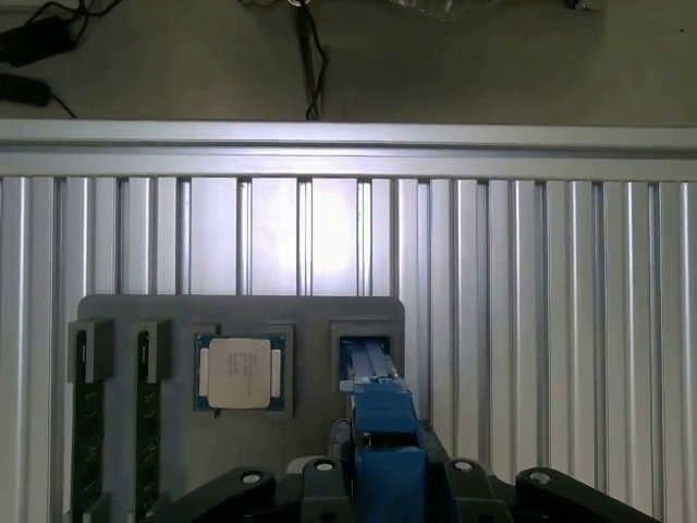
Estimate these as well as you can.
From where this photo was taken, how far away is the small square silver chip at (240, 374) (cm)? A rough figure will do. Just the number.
26
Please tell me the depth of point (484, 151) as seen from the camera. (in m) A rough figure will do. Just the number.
0.29
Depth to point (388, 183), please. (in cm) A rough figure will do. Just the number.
29
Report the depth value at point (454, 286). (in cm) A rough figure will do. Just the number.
29
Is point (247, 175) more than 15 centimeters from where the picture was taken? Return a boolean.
True
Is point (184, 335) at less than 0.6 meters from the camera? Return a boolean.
True
